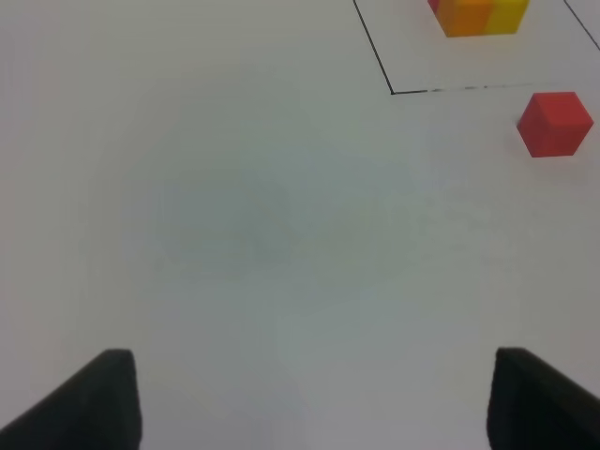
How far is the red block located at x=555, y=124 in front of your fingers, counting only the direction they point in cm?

36.5 centimeters

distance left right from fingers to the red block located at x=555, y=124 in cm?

right by 20.5 centimeters

